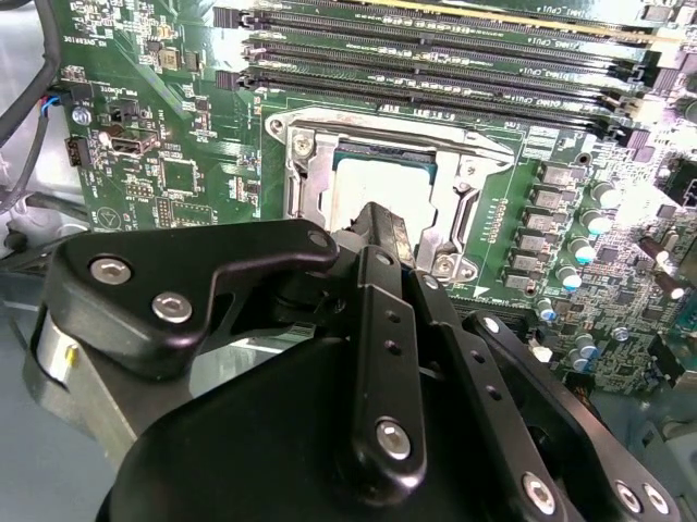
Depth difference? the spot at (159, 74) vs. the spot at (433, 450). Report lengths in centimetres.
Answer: 10.7 centimeters
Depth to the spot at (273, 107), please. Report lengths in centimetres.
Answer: 18.1 centimeters
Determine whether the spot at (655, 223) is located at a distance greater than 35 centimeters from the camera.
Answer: no
